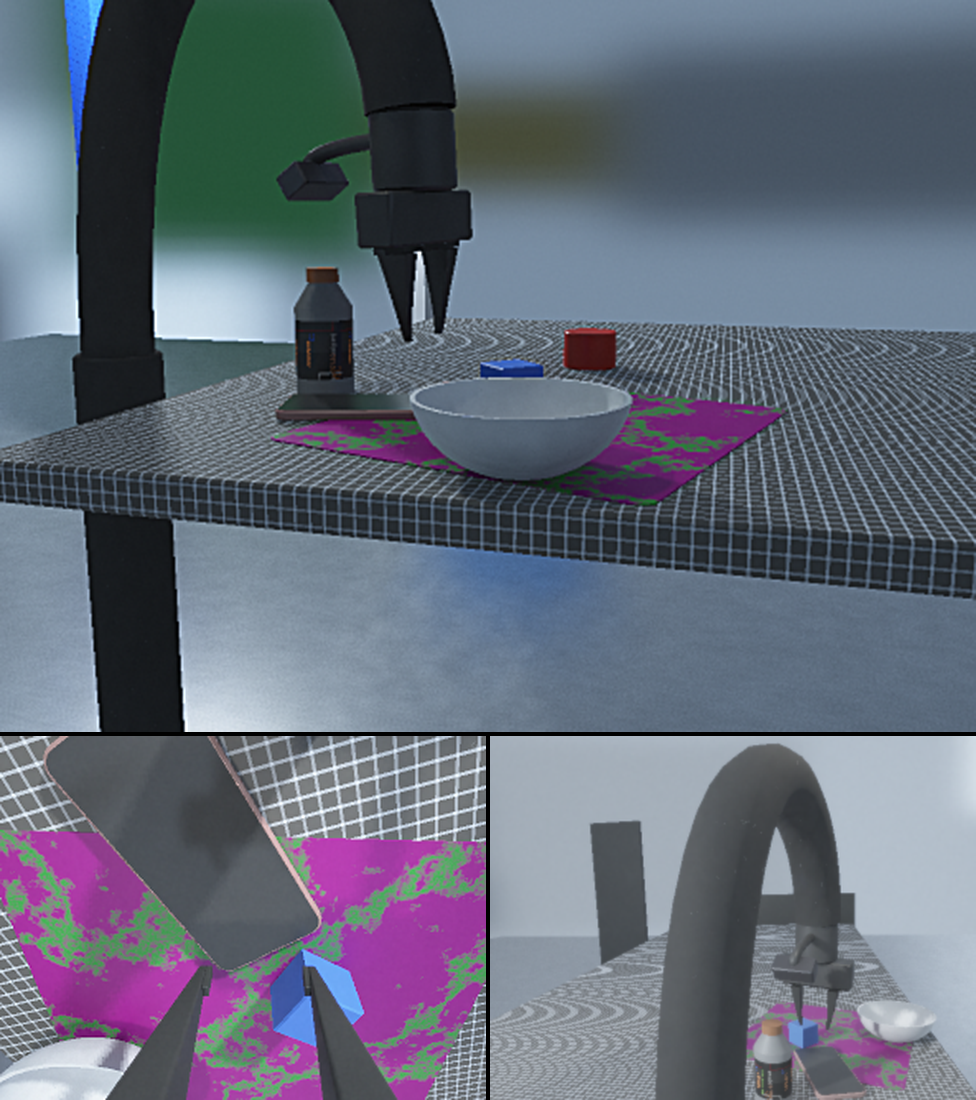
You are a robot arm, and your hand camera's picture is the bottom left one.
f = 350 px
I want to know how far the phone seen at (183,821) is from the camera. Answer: Approximately 17.5 cm.
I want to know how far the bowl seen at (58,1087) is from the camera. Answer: Approximately 29.9 cm.
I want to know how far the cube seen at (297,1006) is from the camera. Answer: Approximately 20.3 cm.
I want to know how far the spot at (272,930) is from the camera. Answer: Approximately 21.1 cm.
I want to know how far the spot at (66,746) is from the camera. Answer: Approximately 15.8 cm.
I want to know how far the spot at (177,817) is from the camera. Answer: Approximately 17.4 cm.
